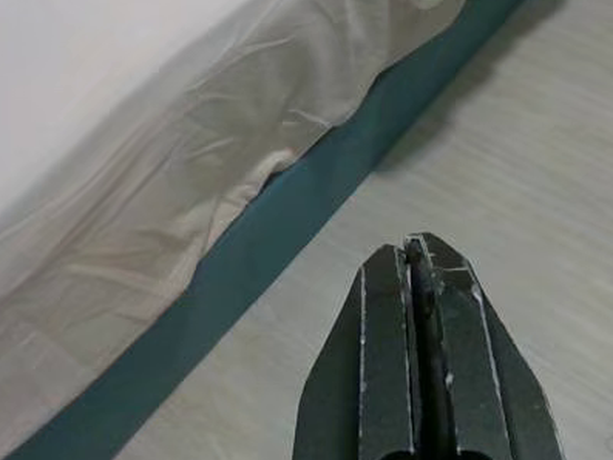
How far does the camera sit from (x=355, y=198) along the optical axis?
43.92 inches

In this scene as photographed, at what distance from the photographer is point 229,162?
0.76 meters

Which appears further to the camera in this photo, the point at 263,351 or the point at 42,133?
the point at 263,351

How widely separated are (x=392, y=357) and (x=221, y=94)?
2.097 feet

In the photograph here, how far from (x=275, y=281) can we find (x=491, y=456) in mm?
963

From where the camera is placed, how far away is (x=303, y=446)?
0.236 feet

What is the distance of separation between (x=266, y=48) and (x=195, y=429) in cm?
52.1

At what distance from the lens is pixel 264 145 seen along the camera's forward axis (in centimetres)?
80.4

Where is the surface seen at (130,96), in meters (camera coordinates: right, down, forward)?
(-0.167, -0.128, 0.622)

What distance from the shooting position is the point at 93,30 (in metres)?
0.67

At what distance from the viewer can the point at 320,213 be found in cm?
104.4

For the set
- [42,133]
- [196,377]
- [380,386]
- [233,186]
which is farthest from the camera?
[196,377]

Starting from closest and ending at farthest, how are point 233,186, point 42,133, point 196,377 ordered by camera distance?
point 42,133 → point 233,186 → point 196,377

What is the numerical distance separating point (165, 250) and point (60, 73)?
0.706 ft

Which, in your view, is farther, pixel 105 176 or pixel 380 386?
pixel 105 176

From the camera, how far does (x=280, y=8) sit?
70.5 centimetres

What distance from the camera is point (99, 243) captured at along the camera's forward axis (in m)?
0.65

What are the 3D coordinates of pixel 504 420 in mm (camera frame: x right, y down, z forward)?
(22, 21, 70)

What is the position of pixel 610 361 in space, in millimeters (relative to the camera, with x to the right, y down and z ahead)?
(445, 194, 909)

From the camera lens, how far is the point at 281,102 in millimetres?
779

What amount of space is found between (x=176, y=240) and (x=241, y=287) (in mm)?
223

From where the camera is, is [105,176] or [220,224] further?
[220,224]
